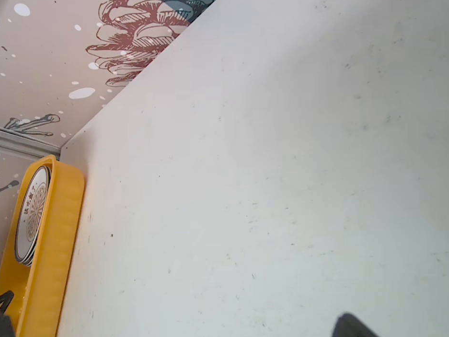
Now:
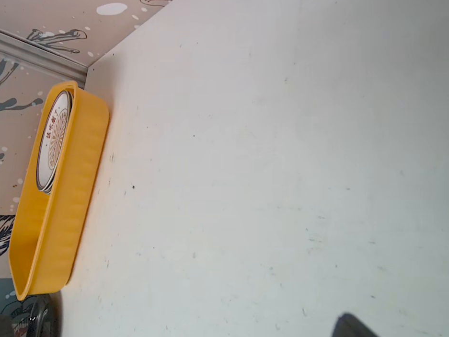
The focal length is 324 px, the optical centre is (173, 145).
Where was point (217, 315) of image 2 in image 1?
[193, 312]
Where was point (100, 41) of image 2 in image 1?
[72, 122]
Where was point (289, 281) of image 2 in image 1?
[240, 259]
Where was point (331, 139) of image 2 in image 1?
[252, 150]
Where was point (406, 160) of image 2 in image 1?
[296, 150]
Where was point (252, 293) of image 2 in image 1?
[216, 281]
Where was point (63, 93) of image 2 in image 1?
[41, 168]
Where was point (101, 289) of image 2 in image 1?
out of view
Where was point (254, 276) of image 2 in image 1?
[216, 267]
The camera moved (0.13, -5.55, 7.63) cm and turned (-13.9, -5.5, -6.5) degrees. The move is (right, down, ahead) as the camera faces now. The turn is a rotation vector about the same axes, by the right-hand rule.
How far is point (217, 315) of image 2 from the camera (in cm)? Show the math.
Match in image 1: (193, 312)
Lens distortion: small, but non-square pixels can throw off triangulation
Estimated depth ~ 26.8 cm
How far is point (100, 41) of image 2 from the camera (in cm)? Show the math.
Match in image 1: (72, 122)
Lens distortion: small, but non-square pixels can throw off triangulation
Estimated depth ~ 66.0 cm
